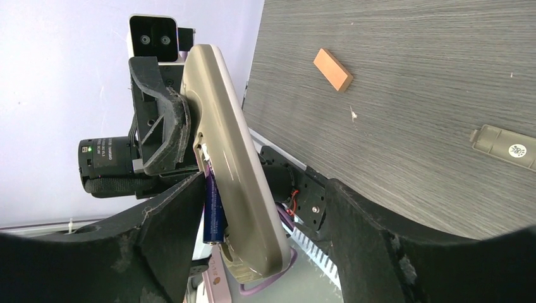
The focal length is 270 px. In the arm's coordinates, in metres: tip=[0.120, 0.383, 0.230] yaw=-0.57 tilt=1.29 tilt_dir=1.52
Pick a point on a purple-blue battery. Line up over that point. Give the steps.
Purple-blue battery: at (215, 216)
Where the gripper would land: (263, 183)
Offset right in the picture: about -0.001 m
Offset up in the picture: about -0.016 m
Picture right, in the arm's axes = (cos(yaw), sin(yaw)) = (cos(-0.57), sin(-0.57)) = (0.842, -0.540)
Picture up, in the arm's axes = (-sin(yaw), cos(yaw)) = (0.540, 0.842)
Move = offset right * picture right + offset up * picture up = -0.001 * (0.842, -0.540) + (-0.016) * (0.540, 0.842) = (-0.009, -0.013) m
Goal = tip + move = (0.120, 0.383) + (-0.009, -0.013) = (0.111, 0.370) m
Length of the move = sqrt((-0.009)^2 + (-0.013)^2) = 0.016 m
Lined up to begin with (within 0.02 m)? 0.016 < 0.02, so yes
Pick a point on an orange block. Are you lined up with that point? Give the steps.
Orange block: at (339, 77)
Where the gripper would land: (263, 183)
Offset right in the picture: about -0.130 m (measured parallel to the ground, though from here the point appears right of the landing spot)
Offset up in the picture: about 0.144 m
Picture right, in the arm's axes = (cos(yaw), sin(yaw)) = (cos(-0.57), sin(-0.57)) = (0.842, -0.540)
Picture up, in the arm's axes = (-sin(yaw), cos(yaw)) = (0.540, 0.842)
Move = offset right * picture right + offset up * picture up = -0.130 * (0.842, -0.540) + 0.144 * (0.540, 0.842) = (-0.032, 0.191) m
Goal = tip + move = (0.120, 0.383) + (-0.032, 0.191) = (0.088, 0.574) m
Length of the move = sqrt((-0.032)^2 + 0.191^2) = 0.194 m
Lined up (within 0.02 m)? 0.194 >= 0.02, so no
